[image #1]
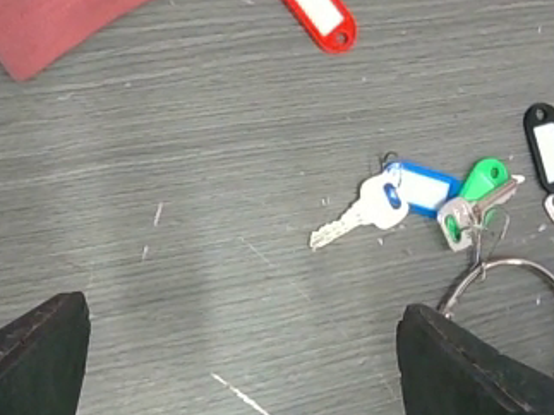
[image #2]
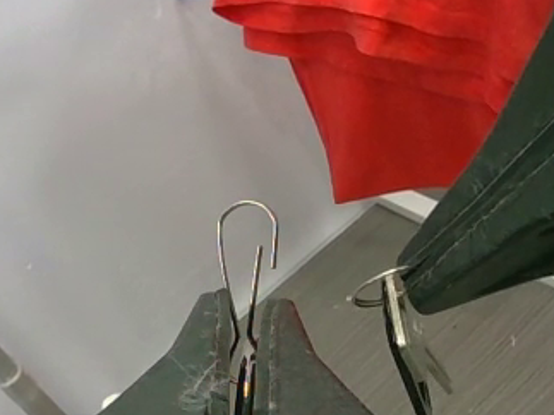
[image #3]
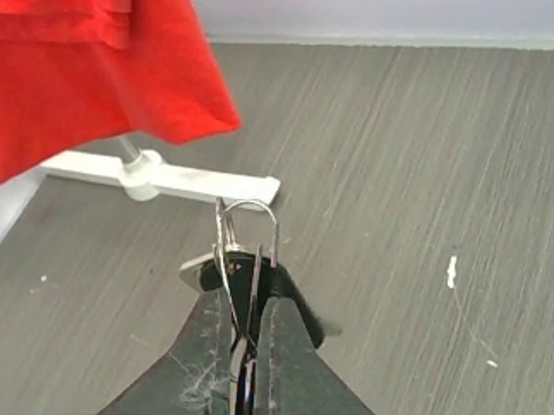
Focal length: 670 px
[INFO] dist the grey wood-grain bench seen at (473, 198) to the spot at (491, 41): 214 mm
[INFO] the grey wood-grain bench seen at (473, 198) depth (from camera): 626 mm
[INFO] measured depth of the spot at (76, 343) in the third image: 687 mm
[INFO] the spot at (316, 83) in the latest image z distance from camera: 801 mm
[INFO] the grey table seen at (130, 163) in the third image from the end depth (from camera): 292 mm
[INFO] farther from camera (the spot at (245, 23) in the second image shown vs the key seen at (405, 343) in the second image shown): the spot at (245, 23) in the second image shown
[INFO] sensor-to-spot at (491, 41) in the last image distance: 744 mm
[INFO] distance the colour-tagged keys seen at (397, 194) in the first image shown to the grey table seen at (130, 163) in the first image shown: 126 mm
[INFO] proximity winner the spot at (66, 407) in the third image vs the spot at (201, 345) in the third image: the spot at (201, 345) in the third image
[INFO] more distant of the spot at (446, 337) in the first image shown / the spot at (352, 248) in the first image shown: the spot at (352, 248) in the first image shown
